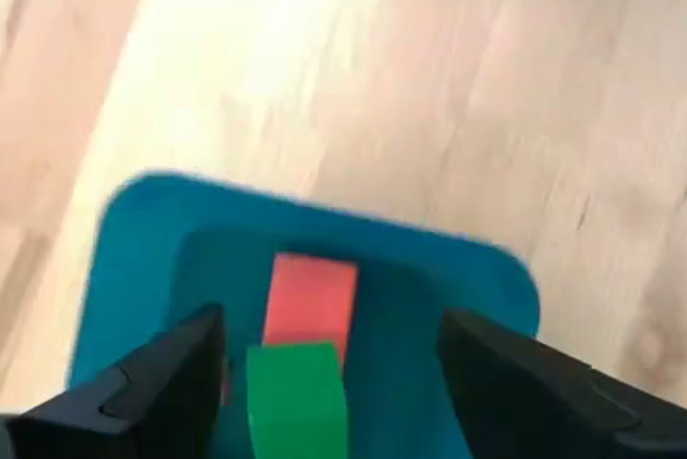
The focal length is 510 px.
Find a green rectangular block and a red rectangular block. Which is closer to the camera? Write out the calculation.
Green rectangular block: at (297, 423), depth ~ 14.2 cm
Red rectangular block: at (313, 296), depth ~ 17.1 cm
Compare the depths: 14.2 < 17.1
Closer: green rectangular block
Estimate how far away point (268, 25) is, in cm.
20.5
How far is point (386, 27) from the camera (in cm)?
20.4
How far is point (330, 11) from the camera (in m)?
0.204
